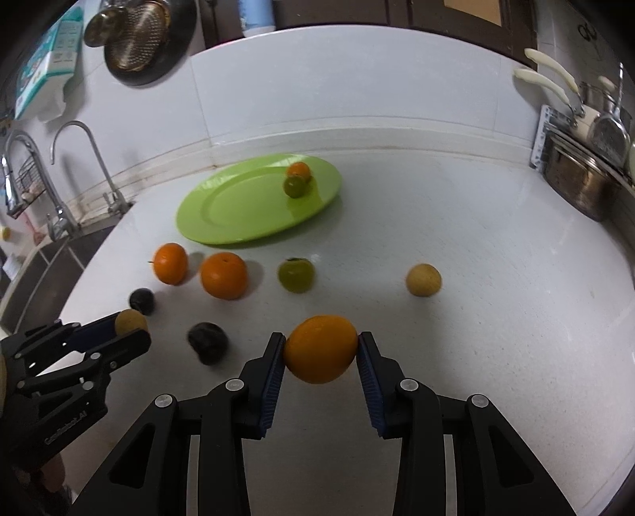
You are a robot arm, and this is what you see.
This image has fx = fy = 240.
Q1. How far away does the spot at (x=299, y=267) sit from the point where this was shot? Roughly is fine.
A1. 18 centimetres

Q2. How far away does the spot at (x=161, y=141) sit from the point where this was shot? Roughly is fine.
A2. 38 centimetres

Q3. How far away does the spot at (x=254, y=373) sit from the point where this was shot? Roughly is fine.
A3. 9 centimetres

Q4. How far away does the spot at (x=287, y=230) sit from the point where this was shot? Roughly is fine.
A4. 25 centimetres

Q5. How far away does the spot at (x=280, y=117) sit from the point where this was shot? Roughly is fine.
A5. 37 centimetres

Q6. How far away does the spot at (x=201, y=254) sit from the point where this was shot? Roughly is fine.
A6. 24 centimetres

